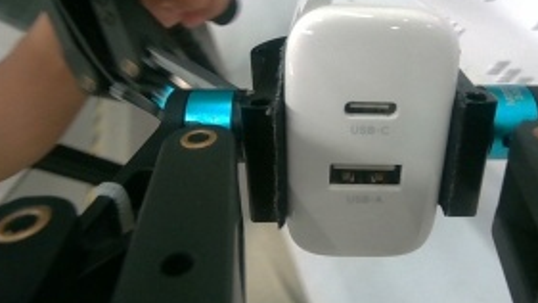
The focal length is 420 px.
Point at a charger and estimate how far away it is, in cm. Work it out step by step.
Pixel: (372, 48)
Edge pixels: (285, 111), (448, 119)
Size in pixels = √((448 - 285)² + (119 - 111)²) = 163 px
Actual size ≈ 3.3 cm
Depth = focal length · actual size / size in pixels = 420 · 3.3 / 163 = 8.5 cm
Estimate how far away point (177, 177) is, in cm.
6.6
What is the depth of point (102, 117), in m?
2.542
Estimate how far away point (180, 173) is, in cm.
6.6
